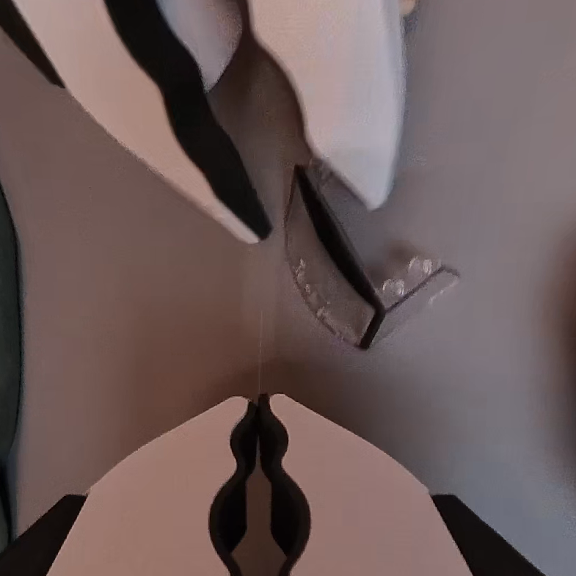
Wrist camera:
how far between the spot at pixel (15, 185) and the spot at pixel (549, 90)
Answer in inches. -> 8.9 in
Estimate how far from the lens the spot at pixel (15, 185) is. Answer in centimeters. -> 28.4 cm
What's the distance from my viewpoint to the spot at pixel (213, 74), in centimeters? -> 17.3 cm
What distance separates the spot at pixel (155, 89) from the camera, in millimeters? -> 140 mm
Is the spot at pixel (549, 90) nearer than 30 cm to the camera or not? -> yes
